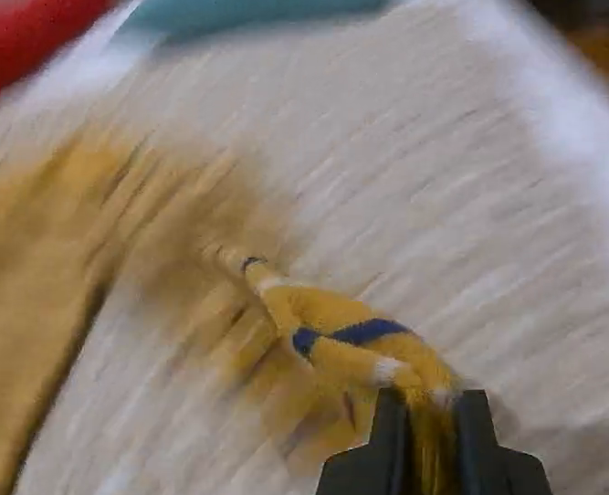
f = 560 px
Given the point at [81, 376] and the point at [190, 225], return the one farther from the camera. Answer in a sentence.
The point at [190, 225] is further away.
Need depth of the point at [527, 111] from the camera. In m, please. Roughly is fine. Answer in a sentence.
Its depth is about 0.42 m.
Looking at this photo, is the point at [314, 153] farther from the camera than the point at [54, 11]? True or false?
false
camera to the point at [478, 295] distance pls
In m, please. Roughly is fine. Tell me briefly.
Around 0.27 m.
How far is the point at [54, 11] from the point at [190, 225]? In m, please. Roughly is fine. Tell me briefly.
About 1.05 m.
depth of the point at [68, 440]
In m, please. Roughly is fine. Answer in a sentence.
The depth is 0.26 m.
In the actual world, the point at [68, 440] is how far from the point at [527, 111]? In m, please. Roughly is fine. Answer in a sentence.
I'd say 0.40 m.
